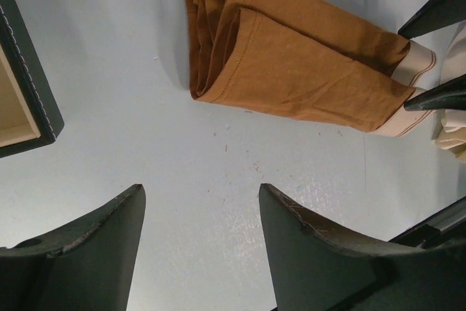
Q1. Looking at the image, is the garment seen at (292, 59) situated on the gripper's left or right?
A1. Right.

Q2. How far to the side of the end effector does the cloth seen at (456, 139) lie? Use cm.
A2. Right by 30 cm.

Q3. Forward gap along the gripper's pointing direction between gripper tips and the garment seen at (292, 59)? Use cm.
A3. 11 cm.

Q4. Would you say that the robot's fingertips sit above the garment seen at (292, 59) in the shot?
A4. No.

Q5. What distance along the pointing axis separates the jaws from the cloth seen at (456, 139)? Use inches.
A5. 6 in.

